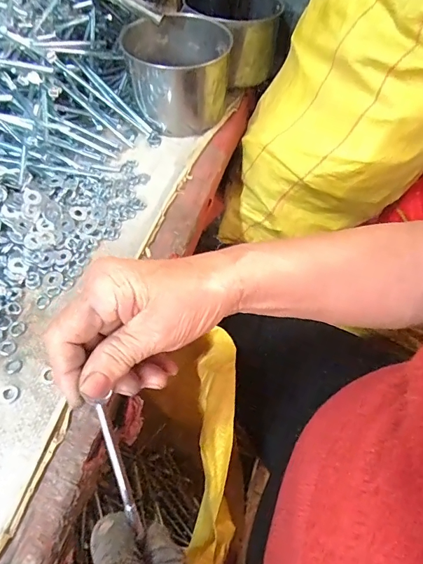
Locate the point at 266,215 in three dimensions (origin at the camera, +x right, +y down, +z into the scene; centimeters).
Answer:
(7.8, -9.5, 57.5)

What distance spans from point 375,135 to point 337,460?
14.31 inches

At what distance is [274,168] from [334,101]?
0.108m

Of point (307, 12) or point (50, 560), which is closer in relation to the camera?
point (50, 560)

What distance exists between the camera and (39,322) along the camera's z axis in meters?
0.356

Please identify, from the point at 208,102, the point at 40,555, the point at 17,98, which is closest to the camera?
the point at 40,555

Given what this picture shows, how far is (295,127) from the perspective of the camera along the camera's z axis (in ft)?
1.670

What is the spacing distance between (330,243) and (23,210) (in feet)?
0.977

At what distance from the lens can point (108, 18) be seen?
486mm

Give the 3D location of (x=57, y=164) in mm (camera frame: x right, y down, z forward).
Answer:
(-172, -132, 448)

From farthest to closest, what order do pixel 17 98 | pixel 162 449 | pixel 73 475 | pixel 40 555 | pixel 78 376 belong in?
pixel 162 449
pixel 17 98
pixel 73 475
pixel 40 555
pixel 78 376

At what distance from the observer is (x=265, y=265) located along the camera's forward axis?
27.8 cm

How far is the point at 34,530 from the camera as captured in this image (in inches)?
10.63

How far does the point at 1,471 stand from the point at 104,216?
25.0 cm

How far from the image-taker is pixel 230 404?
385 mm

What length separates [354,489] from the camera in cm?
24.7

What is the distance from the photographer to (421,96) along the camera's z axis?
1.432 ft

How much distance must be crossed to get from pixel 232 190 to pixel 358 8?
0.834 ft

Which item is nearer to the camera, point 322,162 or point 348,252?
point 348,252

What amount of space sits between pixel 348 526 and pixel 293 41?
1.647ft

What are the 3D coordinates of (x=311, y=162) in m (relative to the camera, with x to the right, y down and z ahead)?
(0.125, -0.150, 0.507)

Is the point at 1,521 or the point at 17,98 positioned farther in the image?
the point at 17,98

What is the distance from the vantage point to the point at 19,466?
290mm
